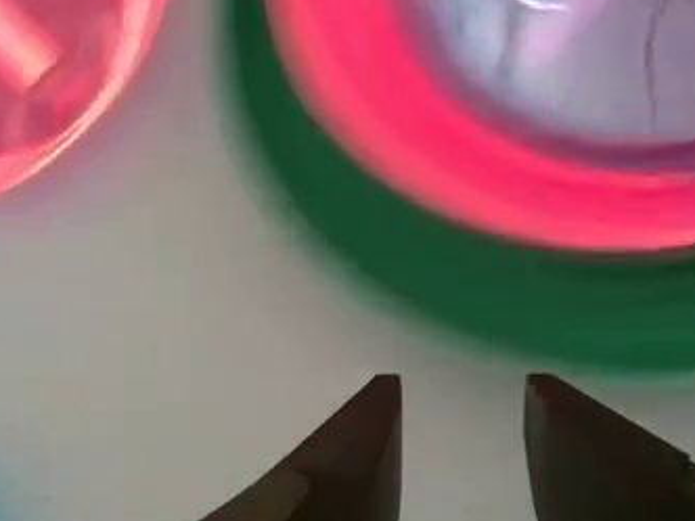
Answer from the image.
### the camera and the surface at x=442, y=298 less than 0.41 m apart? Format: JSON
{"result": true}

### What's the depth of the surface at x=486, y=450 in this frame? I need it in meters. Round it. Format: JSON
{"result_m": 0.20}

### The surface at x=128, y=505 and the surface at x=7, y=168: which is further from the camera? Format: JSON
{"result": "surface at x=7, y=168"}

